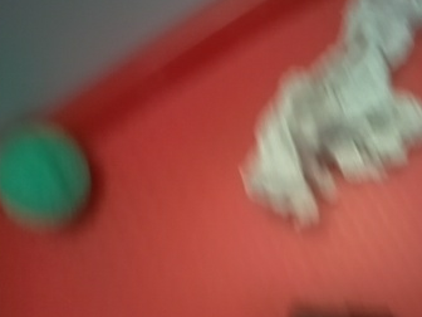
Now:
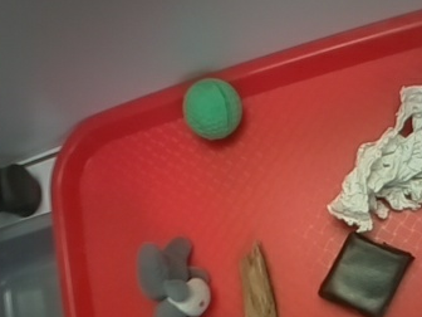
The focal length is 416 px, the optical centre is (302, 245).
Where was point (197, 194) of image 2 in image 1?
[60, 309]
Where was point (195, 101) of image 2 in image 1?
[9, 175]
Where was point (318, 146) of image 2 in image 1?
[213, 191]
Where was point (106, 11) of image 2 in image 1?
out of view
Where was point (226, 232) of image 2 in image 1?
out of view
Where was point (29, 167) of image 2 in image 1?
out of view
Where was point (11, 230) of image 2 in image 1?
out of view
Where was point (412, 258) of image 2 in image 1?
out of view
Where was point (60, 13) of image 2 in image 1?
out of view
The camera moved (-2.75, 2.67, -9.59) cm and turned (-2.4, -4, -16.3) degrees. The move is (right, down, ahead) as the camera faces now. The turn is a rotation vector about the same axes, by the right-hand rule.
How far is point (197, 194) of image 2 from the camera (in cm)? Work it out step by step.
In image 1: (60, 309)
Lens distortion: too large to triangulate
Depth by eye ≈ 29.0 cm
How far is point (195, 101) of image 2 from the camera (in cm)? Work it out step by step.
In image 1: (9, 175)
Lens distortion: too large to triangulate
Depth by eye ≈ 26.7 cm
